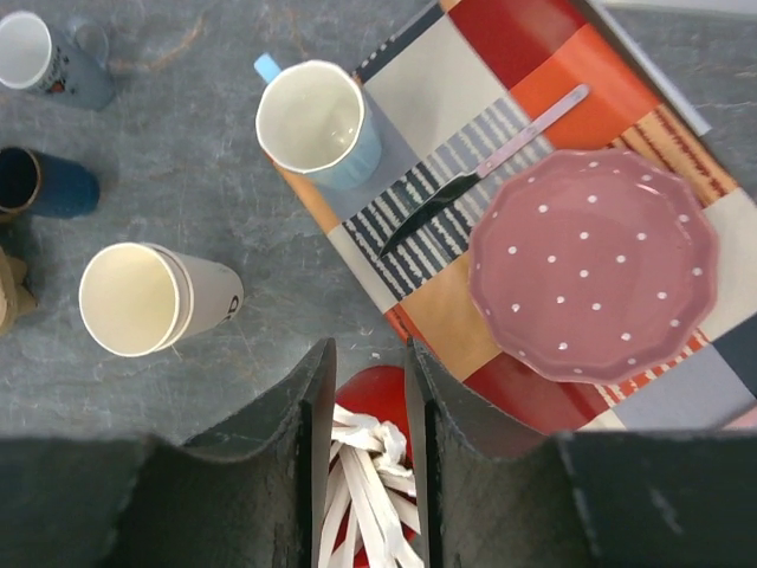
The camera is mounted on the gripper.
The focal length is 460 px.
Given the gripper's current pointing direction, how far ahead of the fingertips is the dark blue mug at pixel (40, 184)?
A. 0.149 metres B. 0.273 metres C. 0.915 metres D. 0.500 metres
B. 0.273 metres
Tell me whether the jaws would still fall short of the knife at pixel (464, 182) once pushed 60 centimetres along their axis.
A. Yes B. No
B. No
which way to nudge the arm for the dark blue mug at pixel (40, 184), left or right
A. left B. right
A. left
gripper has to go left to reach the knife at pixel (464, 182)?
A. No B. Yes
A. No
